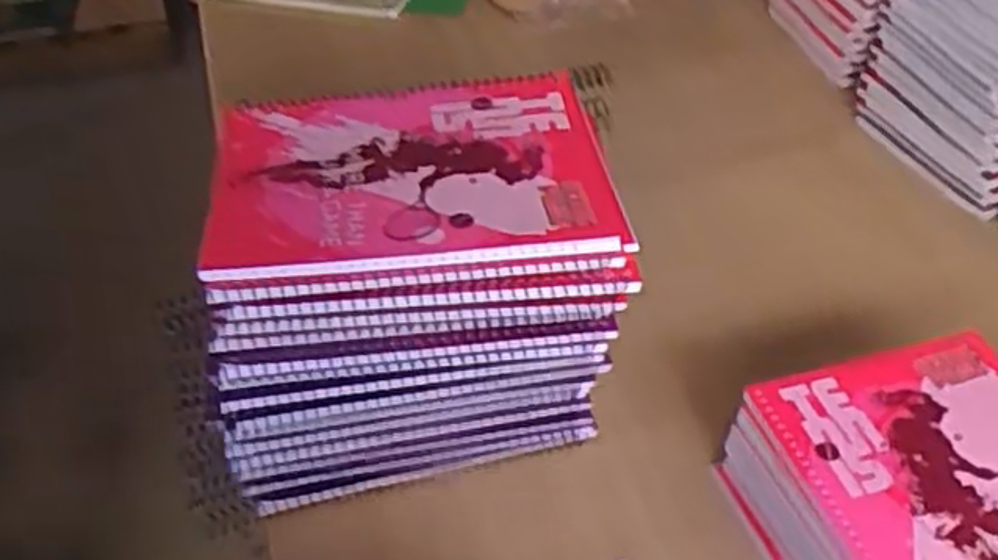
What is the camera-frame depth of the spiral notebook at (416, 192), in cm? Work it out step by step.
Edge pixels: (202, 233), (620, 202)
Actual span parallel to the image plane ≈ 22.0 cm
Apparent span = √((620 − 202)² + (233 − 202)²) = 419 px
Focal length ≈ 1010 px
Depth = focal length × actual span / apparent span = 1010 × 22.0 / 419 = 53.0 cm
